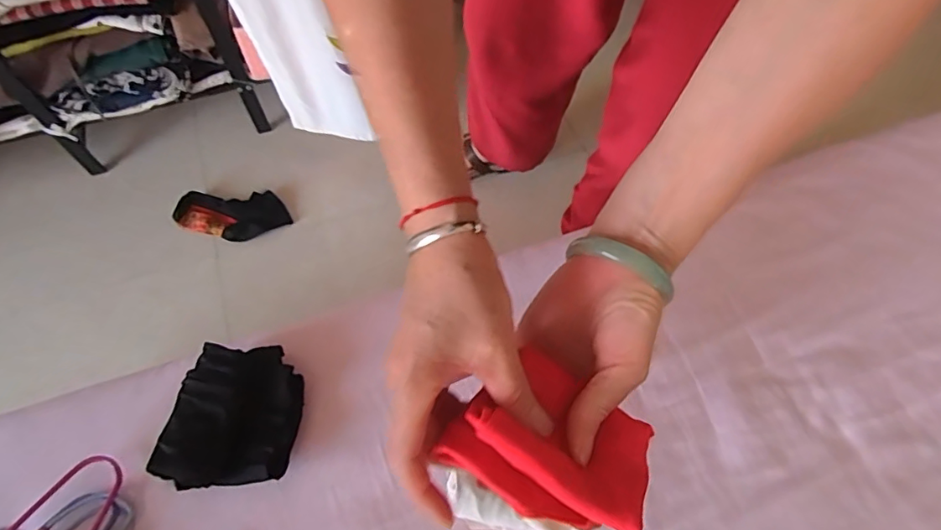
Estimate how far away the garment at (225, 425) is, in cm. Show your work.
Edge pixels: (158, 436), (297, 436)
Real size ≈ 10.7 cm
Size in pixels = 297 − 158 = 139 px
Focal length ≈ 520 px
Depth = focal length × real size ÷ size in pixels = 520 × 10.7 ÷ 139 = 40.0 cm
